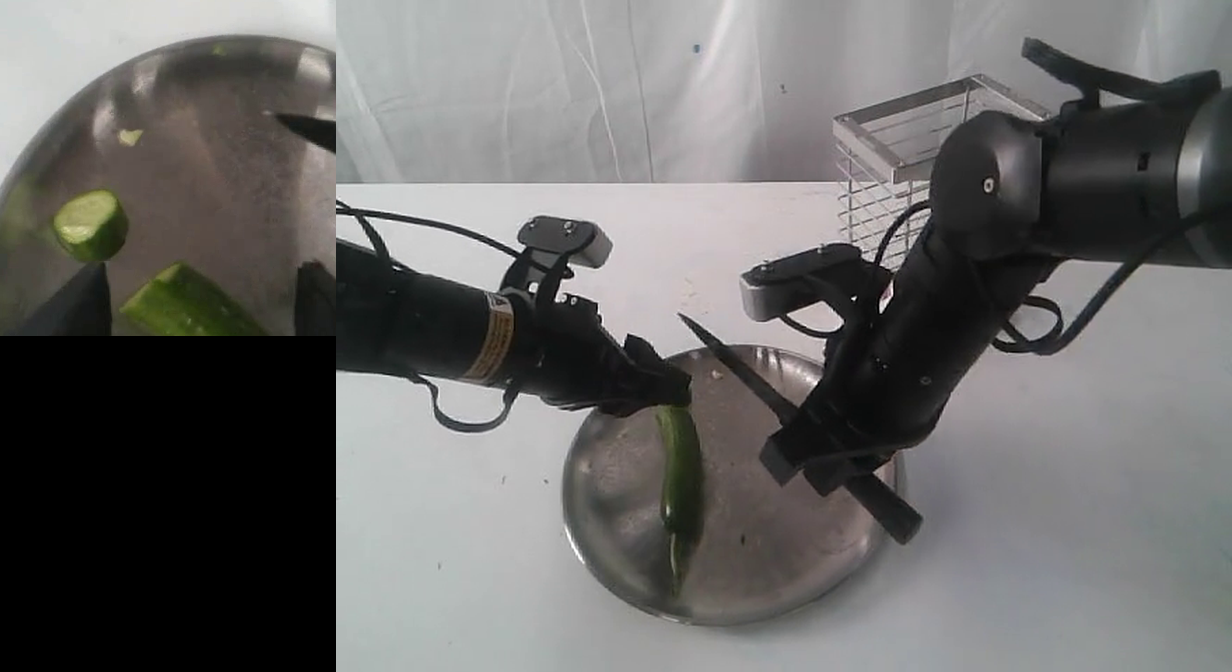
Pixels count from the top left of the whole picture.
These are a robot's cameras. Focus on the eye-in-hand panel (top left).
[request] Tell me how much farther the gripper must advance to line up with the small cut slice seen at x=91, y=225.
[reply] 2.1 inches more.
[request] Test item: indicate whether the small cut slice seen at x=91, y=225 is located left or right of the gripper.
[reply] left
